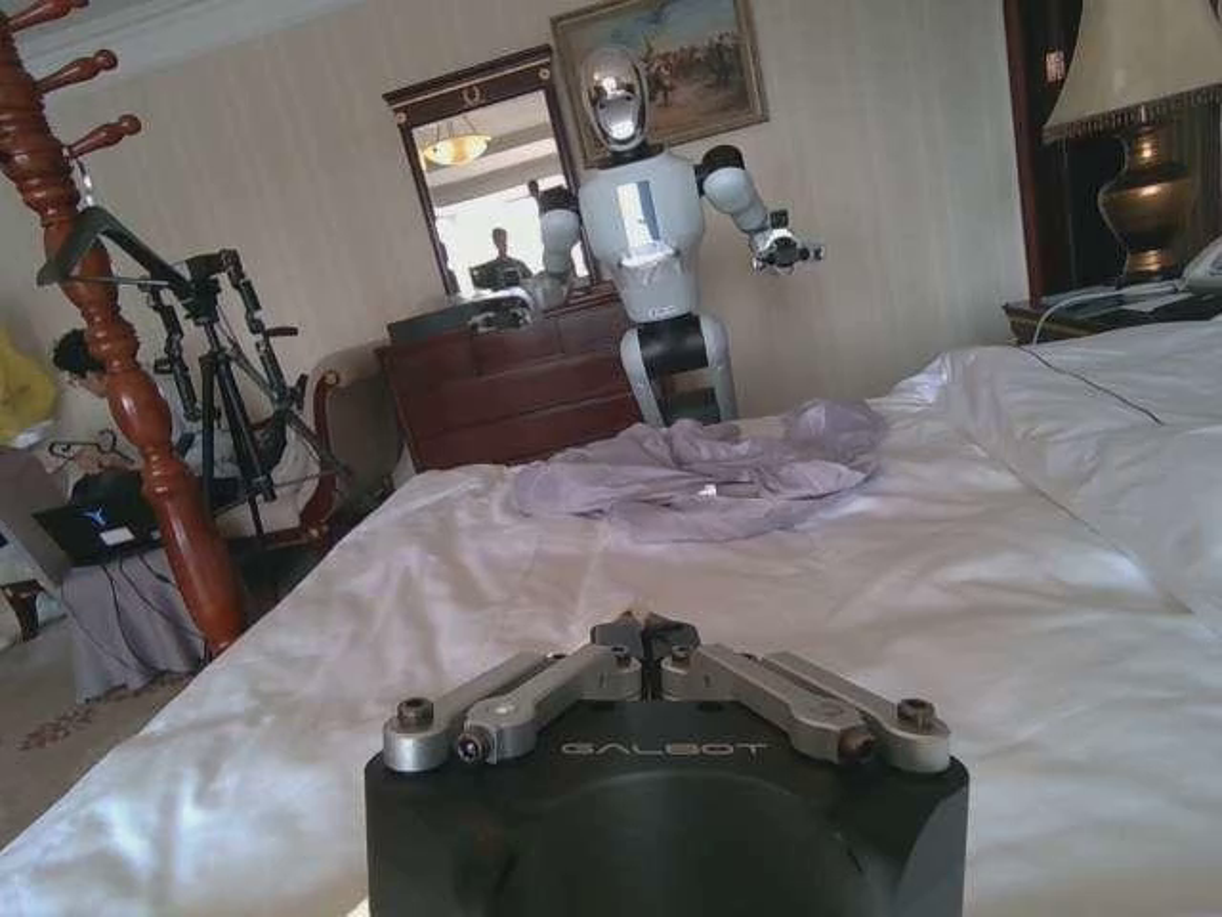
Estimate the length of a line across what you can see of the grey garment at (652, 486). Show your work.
Actual size ≈ 57.4 cm
Opposite edges: (517, 504), (873, 457)
Size in pixels = √((873 - 517)² + (504 - 457)²) = 359 px
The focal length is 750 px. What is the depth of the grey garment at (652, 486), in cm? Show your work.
Depth = focal length · actual size / size in pixels = 750 · 57.4 / 359 = 119.9 cm
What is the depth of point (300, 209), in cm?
345.3
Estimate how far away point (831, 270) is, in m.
3.308
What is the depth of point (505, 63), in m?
3.140
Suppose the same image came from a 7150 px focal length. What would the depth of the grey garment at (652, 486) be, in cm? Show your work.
Depth = focal length · actual size / size in pixels = 7150 · 57.4 / 359 = 1143.2 cm
